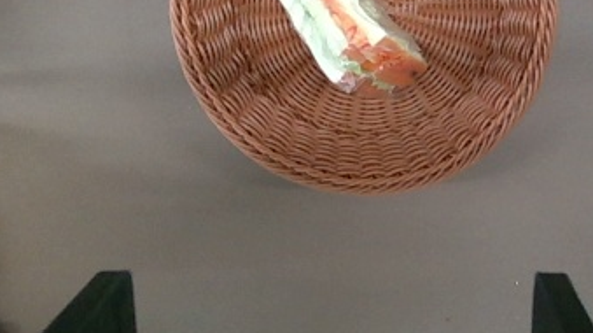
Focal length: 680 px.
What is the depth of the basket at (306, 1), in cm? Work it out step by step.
Real span ≈ 28.8 cm
Edges: (172, 1), (555, 1)
Apparent span = 555 - 172 = 383 px
Distance from the camera = focal length · real span / apparent span = 680 · 28.8 / 383 = 51.1 cm
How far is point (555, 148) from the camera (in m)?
0.591
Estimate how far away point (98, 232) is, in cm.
60.9
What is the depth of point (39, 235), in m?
0.610
